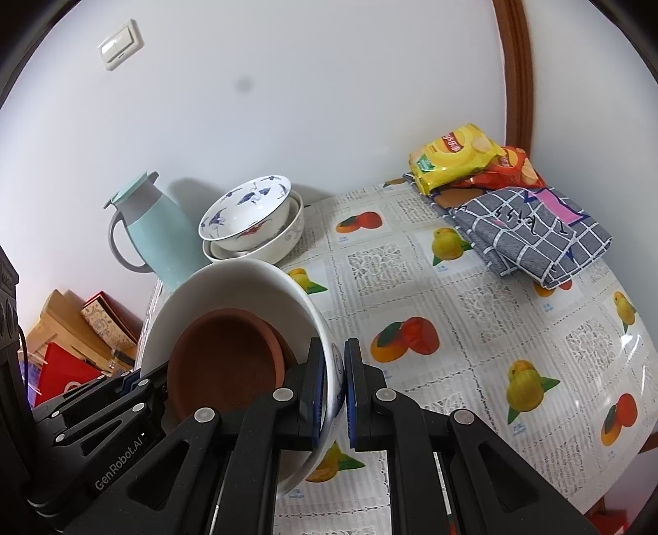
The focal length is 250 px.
Q1. What's the range from the camera to the round table at <452, 296>? (Unit: cm)
A1. roughly 31.0 centimetres

Q2. What's the range from the camera to the bowl at <230, 284>? (Unit: cm)
A2. roughly 13.7 centimetres

Q3. What's the range from the camera to point <151, 137>? (Unit: cm)
A3. roughly 34.2 centimetres

Q4. What's the range from the camera to point <431, 305>? (Unit: cm)
A4. roughly 31.0 centimetres

Q5. What's the range from the camera to point <543, 337>? (Unit: cm)
A5. roughly 23.3 centimetres

Q6. What's the range from the camera to point <269, 126>? (Unit: cm)
A6. roughly 40.6 centimetres

